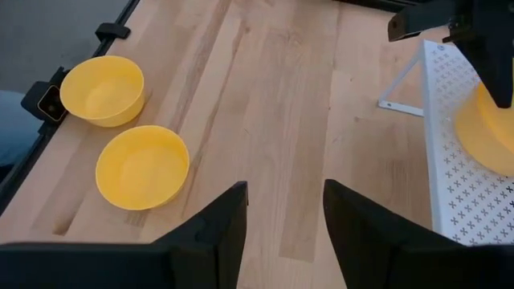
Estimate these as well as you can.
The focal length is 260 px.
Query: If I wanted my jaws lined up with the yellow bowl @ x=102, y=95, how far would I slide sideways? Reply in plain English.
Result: 10.6 inches to the left.
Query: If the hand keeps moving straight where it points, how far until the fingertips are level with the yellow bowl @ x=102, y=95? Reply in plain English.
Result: 13.1 inches along the approach axis.
